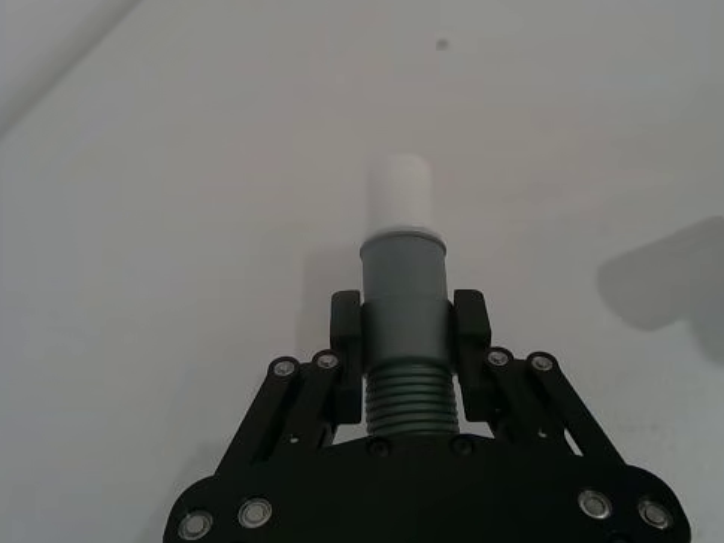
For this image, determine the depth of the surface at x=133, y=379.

About 0.212 m

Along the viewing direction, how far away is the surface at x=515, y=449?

About 0.108 m

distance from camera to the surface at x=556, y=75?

About 0.254 m

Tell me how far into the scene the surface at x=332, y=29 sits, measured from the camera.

About 0.276 m

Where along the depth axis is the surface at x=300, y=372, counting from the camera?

About 0.147 m

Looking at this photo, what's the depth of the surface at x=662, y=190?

About 0.226 m

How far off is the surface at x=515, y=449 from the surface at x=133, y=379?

About 0.150 m

